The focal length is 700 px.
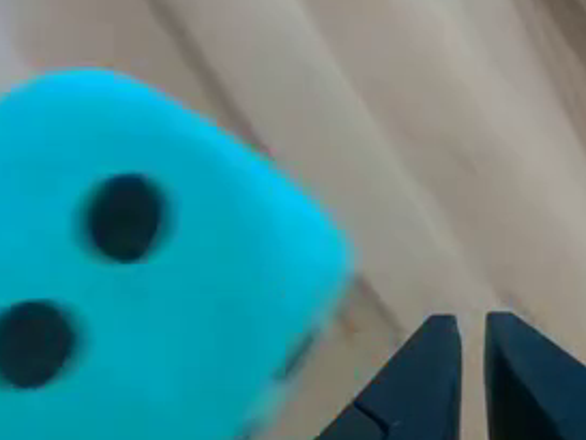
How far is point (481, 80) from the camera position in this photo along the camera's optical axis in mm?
232

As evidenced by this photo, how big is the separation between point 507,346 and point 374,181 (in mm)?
140

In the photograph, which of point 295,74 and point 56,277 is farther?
point 295,74

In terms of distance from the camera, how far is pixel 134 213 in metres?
0.142

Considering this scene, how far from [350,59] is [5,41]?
0.110m

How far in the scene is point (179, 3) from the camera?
245 millimetres

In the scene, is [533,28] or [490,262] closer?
[490,262]

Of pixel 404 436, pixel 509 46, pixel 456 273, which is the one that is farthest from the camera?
pixel 509 46

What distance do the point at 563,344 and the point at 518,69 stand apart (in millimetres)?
95

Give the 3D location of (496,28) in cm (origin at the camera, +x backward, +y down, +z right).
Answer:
(-23.7, -6.7, 7.1)

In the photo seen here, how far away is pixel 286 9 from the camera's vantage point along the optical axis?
24.3cm

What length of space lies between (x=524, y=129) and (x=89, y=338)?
15.4cm

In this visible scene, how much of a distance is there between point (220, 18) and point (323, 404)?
0.429 feet

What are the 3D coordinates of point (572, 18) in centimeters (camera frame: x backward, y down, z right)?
(-23.7, -7.2, 9.9)

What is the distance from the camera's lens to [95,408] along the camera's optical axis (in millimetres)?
135

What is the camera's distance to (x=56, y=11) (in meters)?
0.246

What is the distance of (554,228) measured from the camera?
0.711 feet

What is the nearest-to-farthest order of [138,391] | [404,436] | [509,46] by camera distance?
[404,436], [138,391], [509,46]

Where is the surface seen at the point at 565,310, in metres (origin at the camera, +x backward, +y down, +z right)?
(-0.210, 0.028, 0.086)

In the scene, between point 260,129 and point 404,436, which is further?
point 260,129

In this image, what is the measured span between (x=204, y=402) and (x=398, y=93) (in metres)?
0.135

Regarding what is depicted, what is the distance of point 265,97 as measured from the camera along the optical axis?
234 mm

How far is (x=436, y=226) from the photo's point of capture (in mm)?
219
